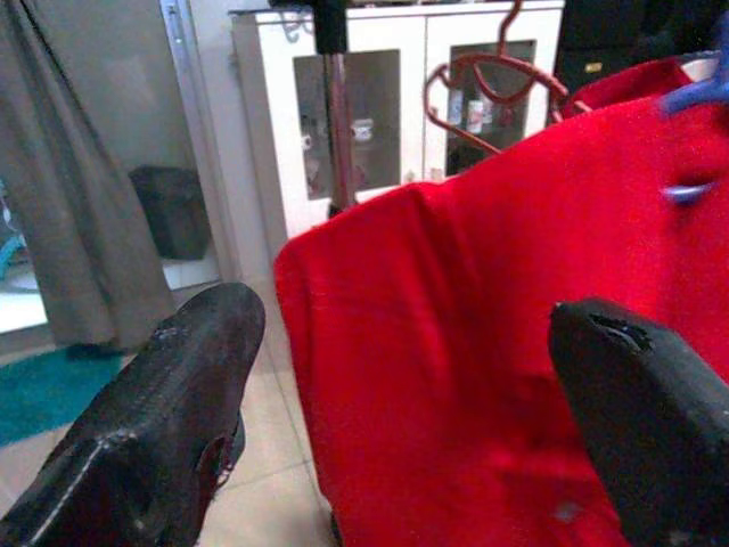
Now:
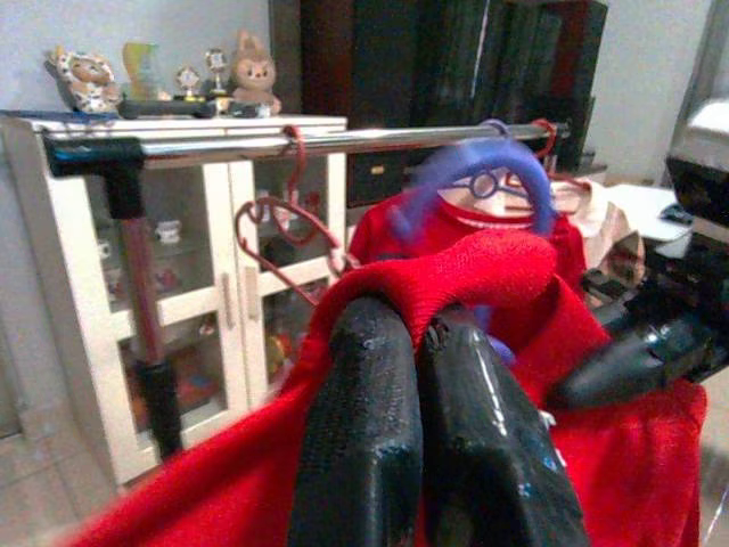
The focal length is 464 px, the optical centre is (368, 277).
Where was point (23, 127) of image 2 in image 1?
[248, 22]
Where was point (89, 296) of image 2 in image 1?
[292, 181]
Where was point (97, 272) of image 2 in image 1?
[299, 162]
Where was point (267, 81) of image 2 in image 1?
out of view
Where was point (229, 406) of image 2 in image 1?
hidden
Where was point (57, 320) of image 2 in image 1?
[267, 204]
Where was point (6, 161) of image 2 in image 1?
[235, 61]
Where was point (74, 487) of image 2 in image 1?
[273, 345]
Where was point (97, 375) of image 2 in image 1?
hidden
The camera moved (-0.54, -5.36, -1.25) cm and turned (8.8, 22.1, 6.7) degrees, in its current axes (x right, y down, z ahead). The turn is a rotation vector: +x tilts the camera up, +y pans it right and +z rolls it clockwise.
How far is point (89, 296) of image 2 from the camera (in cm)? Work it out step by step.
Same point in image 1: (292, 181)
Lens distortion: small
Without the rotation = (292, 181) rotated by (-8.8, -22.1, -6.7) degrees = (80, 267)
Shift in y = 267 - 296 = -29 px
Pixels from centre = 267 - 277 = -10 px
Depth = (focal length * move down - pixels from centre * move ahead) / shift = (464 * (-5.36) - (-10) * (-1.25)) / (-29) = (-2487.04 - 12.5) / (-29) = -2499.54 / (-29) = 86.2 cm
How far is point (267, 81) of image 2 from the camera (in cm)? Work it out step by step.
Same point in image 1: out of view, so can't triangulate
Depth by eye ≈ 125.9 cm
